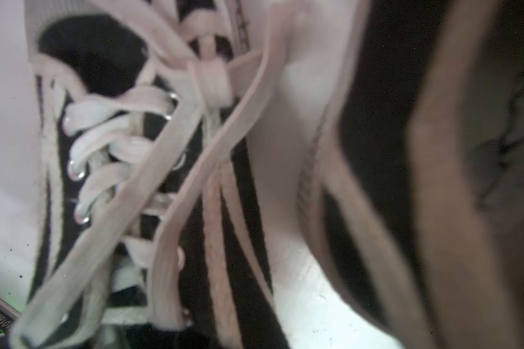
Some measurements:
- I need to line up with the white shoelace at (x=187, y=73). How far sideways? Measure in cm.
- Should be 1.7 centimeters left.
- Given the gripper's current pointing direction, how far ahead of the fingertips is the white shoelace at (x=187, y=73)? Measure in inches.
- I'd say 0.3 inches.
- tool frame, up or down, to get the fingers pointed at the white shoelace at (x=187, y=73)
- It's up in the gripper's frame.
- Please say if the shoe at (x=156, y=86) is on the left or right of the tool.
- Left!
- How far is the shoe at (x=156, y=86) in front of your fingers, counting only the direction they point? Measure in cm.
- I'd say 0.9 centimeters.
